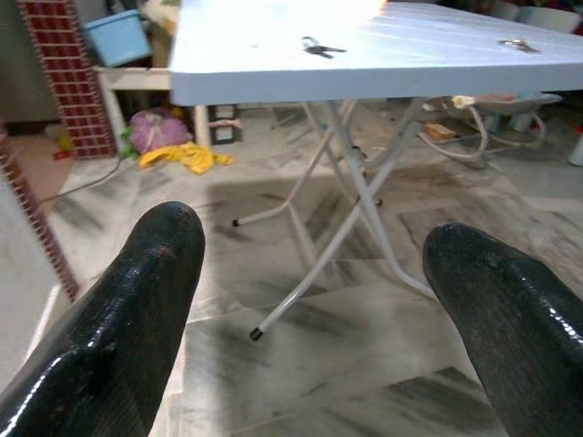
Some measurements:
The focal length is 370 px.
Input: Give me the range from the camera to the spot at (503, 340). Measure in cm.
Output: approx. 7.1cm
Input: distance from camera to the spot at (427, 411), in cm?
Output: approx. 87.2cm
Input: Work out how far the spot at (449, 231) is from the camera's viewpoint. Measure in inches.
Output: approx. 3.9in
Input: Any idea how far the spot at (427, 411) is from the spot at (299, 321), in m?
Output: approx. 0.383m
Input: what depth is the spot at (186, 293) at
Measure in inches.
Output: approx. 3.5in
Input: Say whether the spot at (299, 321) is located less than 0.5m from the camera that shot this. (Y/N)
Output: N
